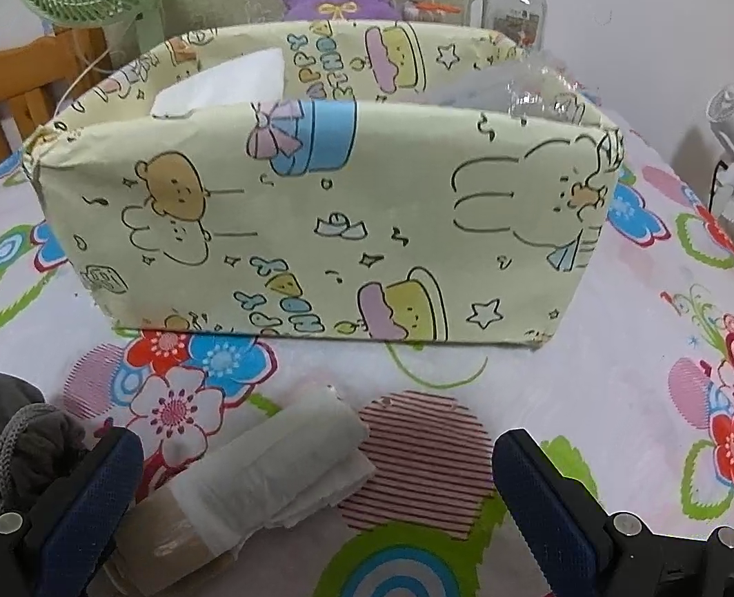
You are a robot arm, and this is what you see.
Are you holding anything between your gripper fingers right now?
No, they're open.
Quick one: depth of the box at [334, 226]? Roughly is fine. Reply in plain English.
It's about 125 mm away.
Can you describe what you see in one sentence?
A pale yellow box with cartoon drawings stands on a brightly printed cloth, with a partly white, partly brown plastic-wrapped item lying in front of it between my two gripper fingers.
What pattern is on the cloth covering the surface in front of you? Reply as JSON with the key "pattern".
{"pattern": "colorful flowers and circles"}
